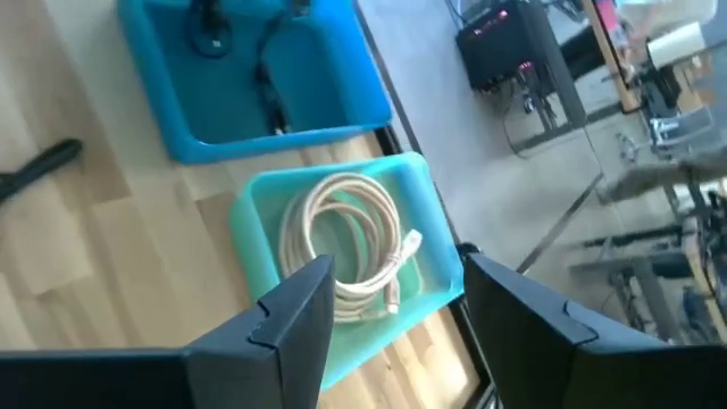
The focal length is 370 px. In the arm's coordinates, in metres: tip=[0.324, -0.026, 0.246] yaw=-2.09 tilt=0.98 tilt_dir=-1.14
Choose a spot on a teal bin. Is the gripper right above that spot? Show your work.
Teal bin: pixel (429, 276)
Spot straight below the gripper: (168, 319)
Gap right in the picture ≈ 0.309 m
Gap up in the picture ≈ 0.073 m
Picture right, in the arm's axes = (cos(yaw), sin(yaw)) = (cos(-2.09), sin(-2.09)) = (-0.496, -0.868)
Picture up, in the arm's axes = (-sin(yaw), cos(yaw)) = (0.868, -0.496)
Move = gap right × picture right + gap up × picture up = 0.309 × (-0.496, -0.868) + 0.073 × (0.868, -0.496) = (-0.090, -0.304) m
Goal = tip + move = (0.324, -0.026) + (-0.090, -0.304) = (0.234, -0.330) m
Distance to move = √((-0.090)² + (-0.304)²) = 0.317 m
Lined up (within 0.02 m)? 0.317 ≥ 0.02, so no
